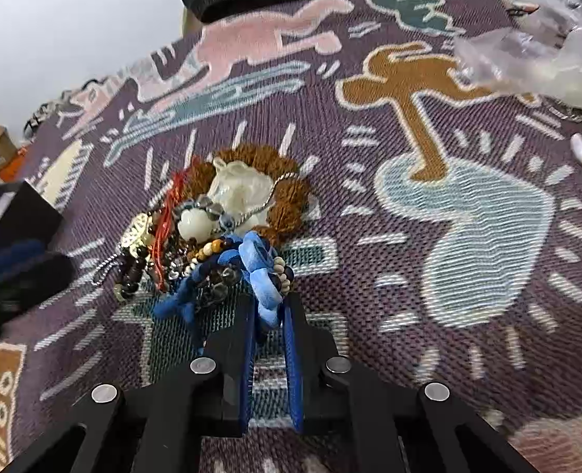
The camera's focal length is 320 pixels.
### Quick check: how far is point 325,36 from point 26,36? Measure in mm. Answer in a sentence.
I'd say 2000 millimetres.

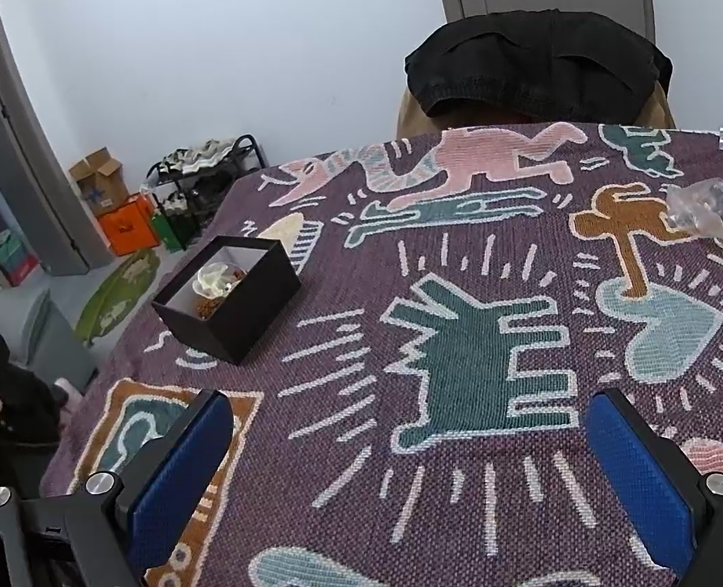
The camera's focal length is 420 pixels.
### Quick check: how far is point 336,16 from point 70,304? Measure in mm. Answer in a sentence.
I'd say 2361 millimetres.

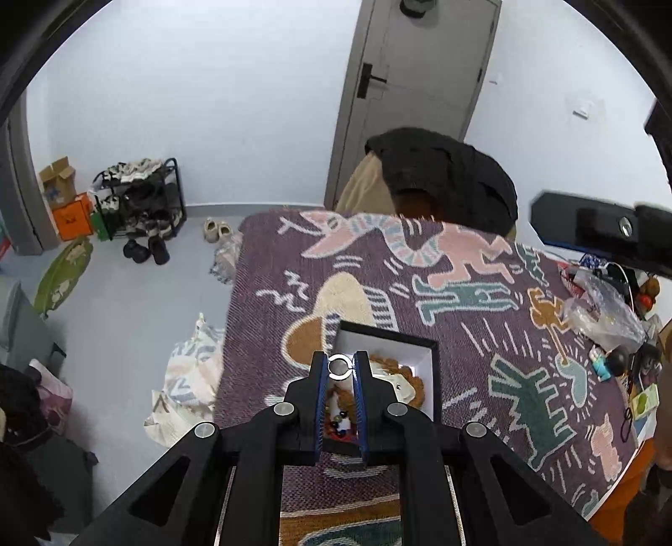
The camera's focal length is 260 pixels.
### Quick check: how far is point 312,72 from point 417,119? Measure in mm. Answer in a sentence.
I'd say 719 millimetres.

